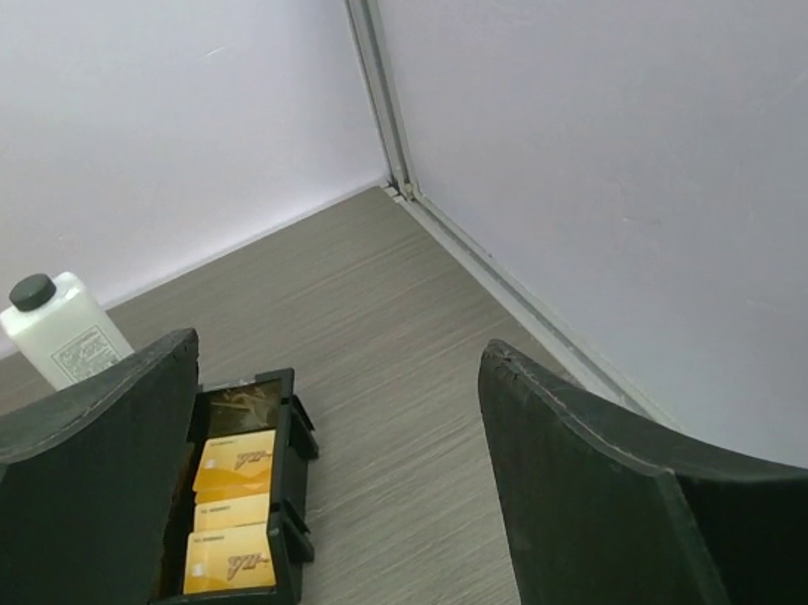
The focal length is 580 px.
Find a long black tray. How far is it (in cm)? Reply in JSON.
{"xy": [299, 518], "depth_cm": 39.8}
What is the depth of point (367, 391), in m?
0.528
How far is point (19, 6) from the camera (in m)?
0.567
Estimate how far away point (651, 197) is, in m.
0.347
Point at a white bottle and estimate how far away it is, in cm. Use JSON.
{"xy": [62, 338], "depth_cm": 49.9}
